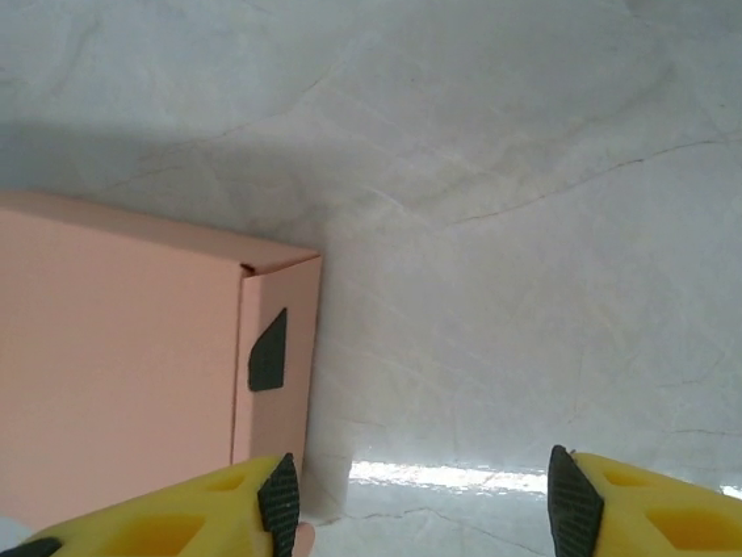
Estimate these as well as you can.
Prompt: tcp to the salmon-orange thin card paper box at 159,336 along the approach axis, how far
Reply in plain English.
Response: Along where the gripper points, the separation between its tips and the salmon-orange thin card paper box at 159,336 is 80 millimeters.

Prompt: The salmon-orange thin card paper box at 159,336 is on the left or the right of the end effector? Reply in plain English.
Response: To center on the salmon-orange thin card paper box at 159,336, the arm must translate left.

